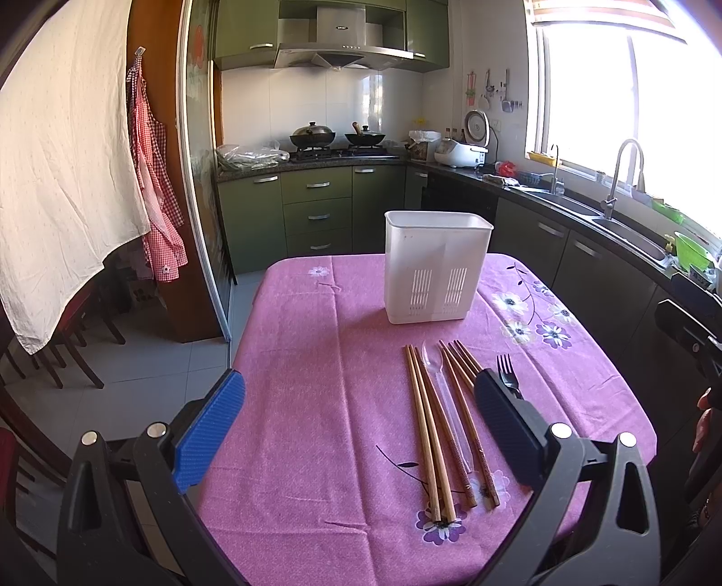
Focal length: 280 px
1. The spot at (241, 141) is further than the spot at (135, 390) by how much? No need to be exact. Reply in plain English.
Approximately 74 centimeters.
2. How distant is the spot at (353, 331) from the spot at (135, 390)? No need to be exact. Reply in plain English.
Just about 138 centimeters.
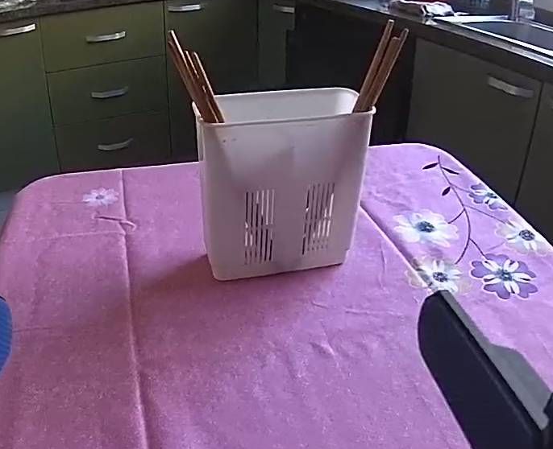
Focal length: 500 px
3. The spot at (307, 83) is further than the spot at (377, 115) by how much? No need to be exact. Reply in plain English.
Approximately 27 centimeters.
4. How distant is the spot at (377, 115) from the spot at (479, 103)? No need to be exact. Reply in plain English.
Just about 39 centimeters.
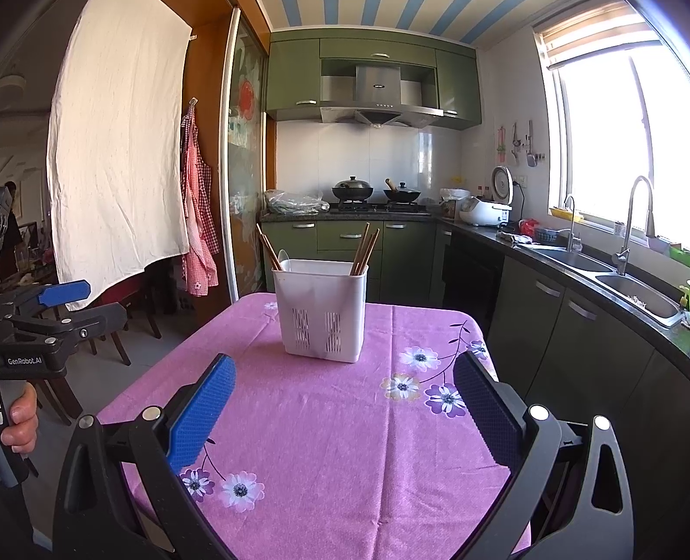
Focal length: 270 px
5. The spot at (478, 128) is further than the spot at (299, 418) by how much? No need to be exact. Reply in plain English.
Approximately 154 centimeters.
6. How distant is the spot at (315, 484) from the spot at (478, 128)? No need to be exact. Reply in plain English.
Just about 254 centimeters.
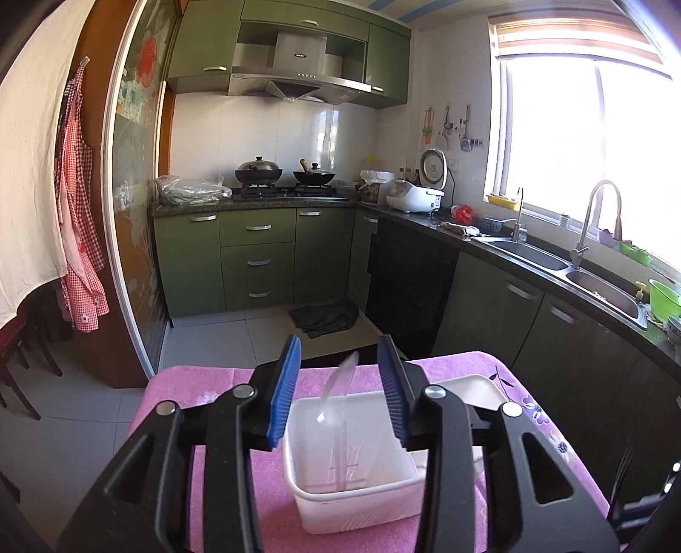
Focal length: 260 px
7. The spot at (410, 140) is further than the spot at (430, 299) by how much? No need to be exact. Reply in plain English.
Approximately 65 centimeters.
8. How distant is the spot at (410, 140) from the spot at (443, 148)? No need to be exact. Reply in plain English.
Just about 32 centimeters.
